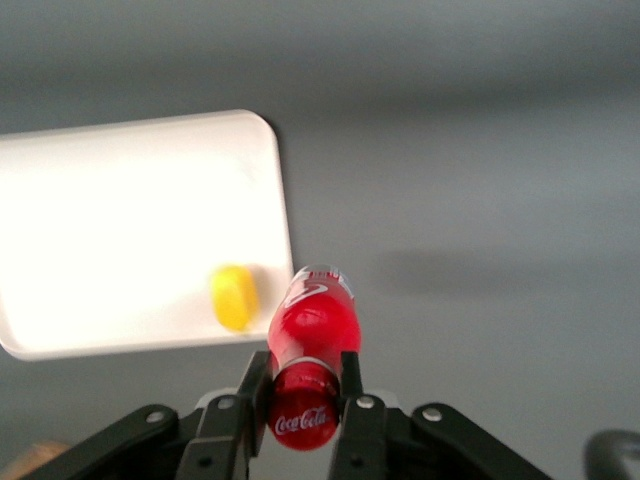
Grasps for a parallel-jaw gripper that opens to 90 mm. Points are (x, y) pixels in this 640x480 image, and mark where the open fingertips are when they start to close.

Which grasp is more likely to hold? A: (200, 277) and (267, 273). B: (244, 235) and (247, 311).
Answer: A

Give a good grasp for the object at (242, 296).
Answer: [[209, 298], [265, 292]]

